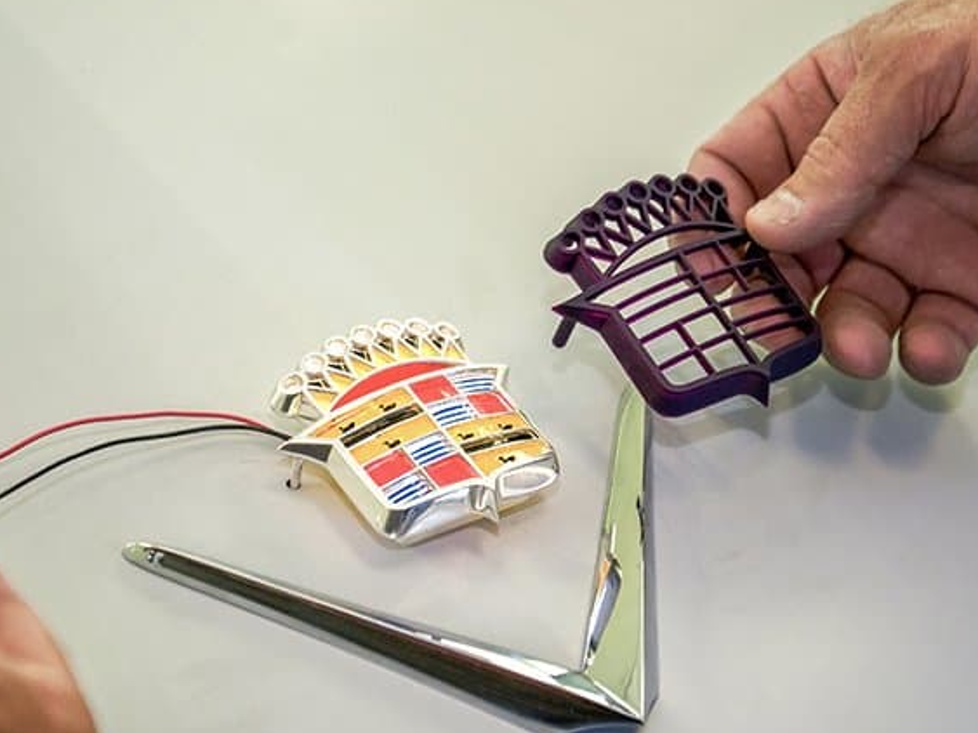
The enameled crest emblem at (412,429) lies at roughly 49 centimetres from the camera.
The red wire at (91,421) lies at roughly 50 centimetres from the camera.
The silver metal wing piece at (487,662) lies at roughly 46 centimetres from the camera.
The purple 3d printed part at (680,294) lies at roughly 51 centimetres from the camera.
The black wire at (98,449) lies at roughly 50 centimetres from the camera.
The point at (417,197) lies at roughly 59 centimetres from the camera.
